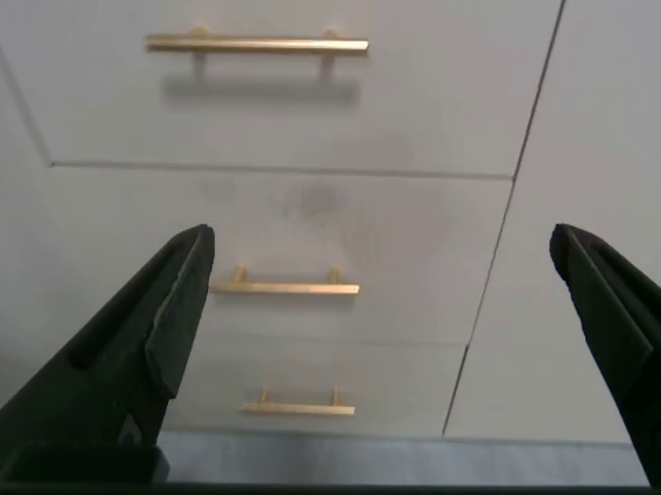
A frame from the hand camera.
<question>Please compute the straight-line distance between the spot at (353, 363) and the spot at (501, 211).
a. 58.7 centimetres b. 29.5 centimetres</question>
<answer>b</answer>
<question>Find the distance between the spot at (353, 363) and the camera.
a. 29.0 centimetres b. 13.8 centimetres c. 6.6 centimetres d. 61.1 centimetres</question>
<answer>d</answer>
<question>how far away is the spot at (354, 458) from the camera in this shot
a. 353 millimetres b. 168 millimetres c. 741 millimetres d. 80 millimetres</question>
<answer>c</answer>
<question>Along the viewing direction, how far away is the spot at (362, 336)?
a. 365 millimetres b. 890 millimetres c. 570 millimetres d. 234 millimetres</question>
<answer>c</answer>
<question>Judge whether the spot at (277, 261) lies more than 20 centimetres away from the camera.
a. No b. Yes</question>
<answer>b</answer>
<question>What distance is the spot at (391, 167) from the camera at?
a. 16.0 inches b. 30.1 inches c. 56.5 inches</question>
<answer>a</answer>
